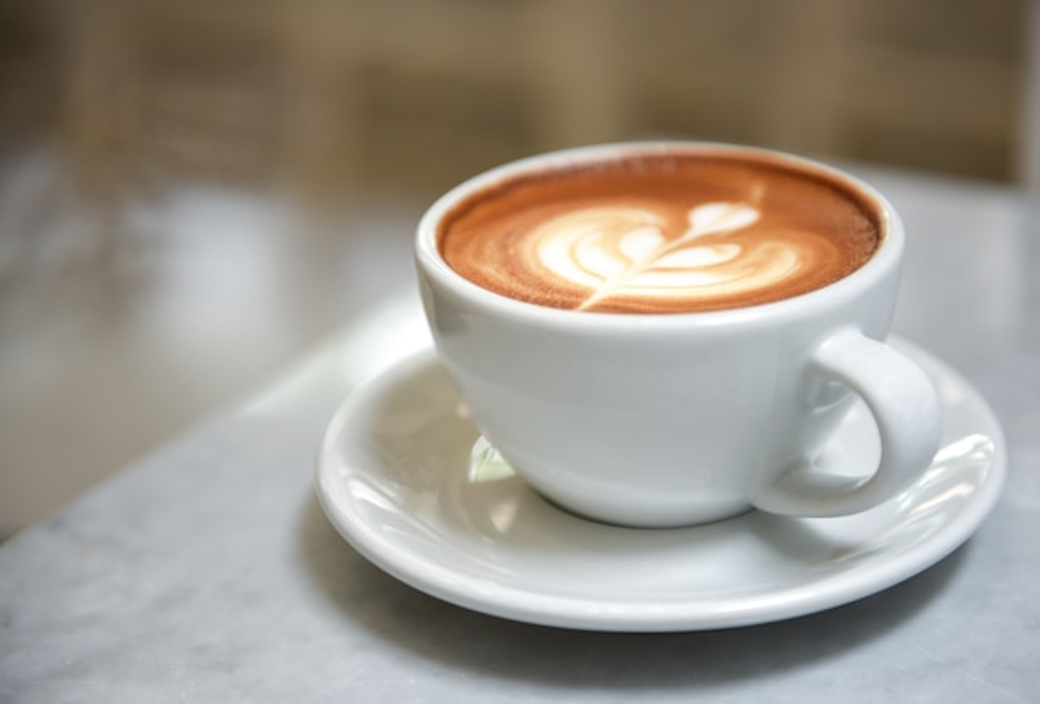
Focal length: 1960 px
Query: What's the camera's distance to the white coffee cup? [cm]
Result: about 41 cm
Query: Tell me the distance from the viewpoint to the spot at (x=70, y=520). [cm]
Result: about 49 cm
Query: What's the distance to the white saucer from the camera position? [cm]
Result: about 44 cm
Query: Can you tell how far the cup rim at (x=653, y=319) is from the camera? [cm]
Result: about 41 cm
